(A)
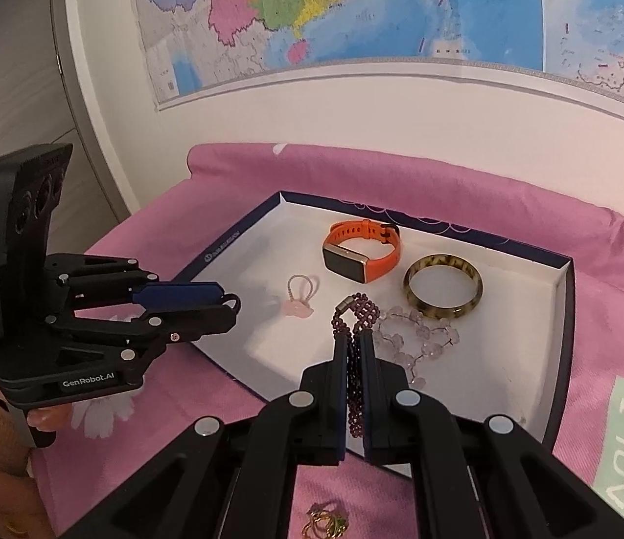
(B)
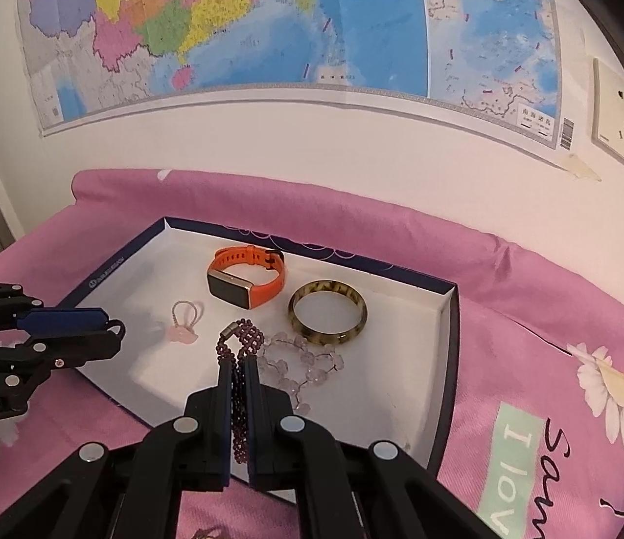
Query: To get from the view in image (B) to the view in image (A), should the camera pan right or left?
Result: Left.
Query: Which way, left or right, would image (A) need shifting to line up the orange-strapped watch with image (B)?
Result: Left.
